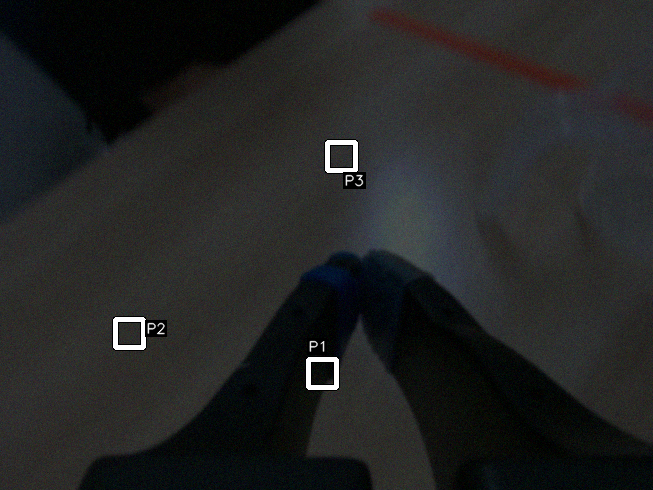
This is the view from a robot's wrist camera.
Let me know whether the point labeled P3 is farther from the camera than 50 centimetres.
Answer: No
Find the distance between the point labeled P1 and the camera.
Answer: About 9.7 centimetres from the camera.
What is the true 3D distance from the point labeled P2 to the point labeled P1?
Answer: That's roughly 21.0 centimetres.
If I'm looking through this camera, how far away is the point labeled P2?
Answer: Roughly 26.0 centimetres.
